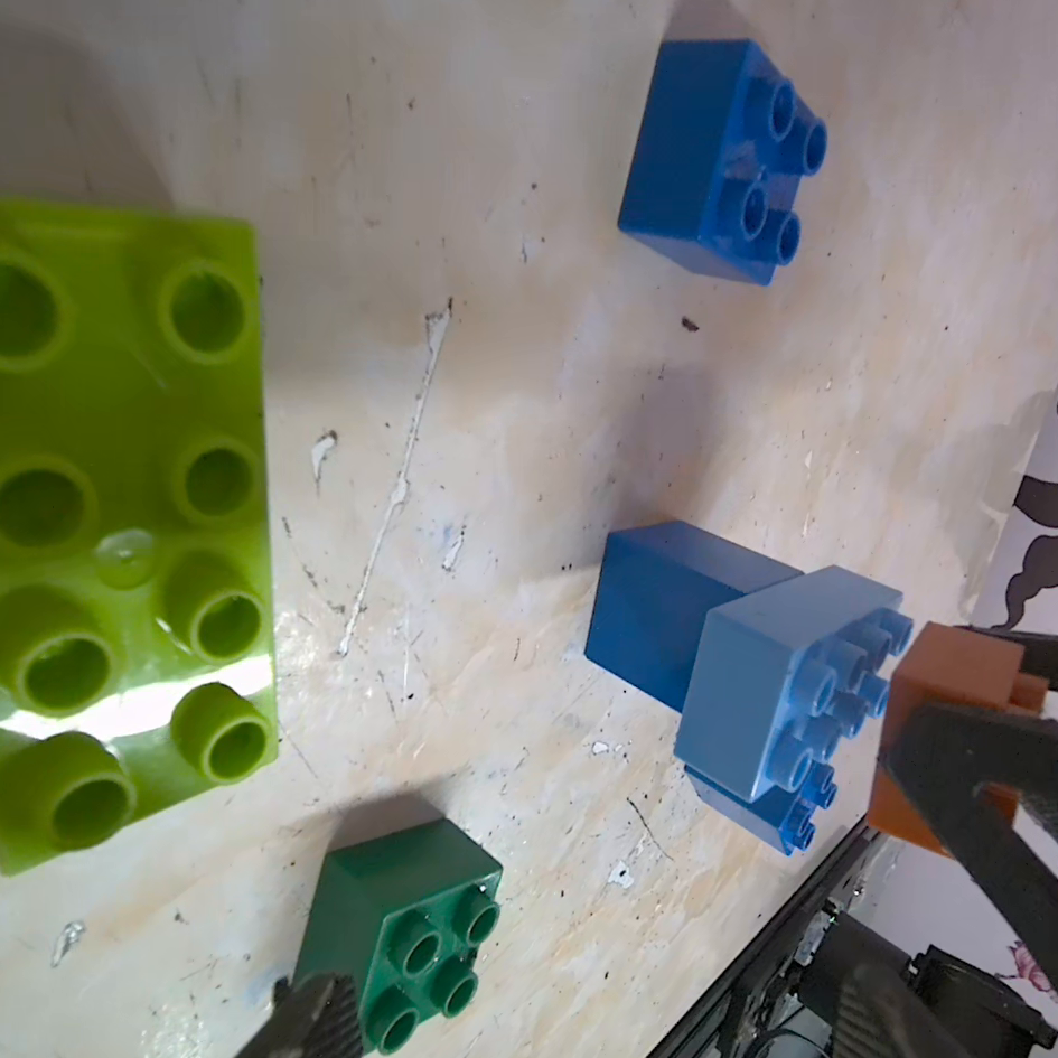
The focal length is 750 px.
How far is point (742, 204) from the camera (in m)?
0.134
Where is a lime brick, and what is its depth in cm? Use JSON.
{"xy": [63, 328], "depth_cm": 6.4}
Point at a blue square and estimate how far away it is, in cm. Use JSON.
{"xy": [728, 147], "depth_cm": 13.4}
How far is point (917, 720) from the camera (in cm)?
13.3
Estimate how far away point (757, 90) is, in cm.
13.2
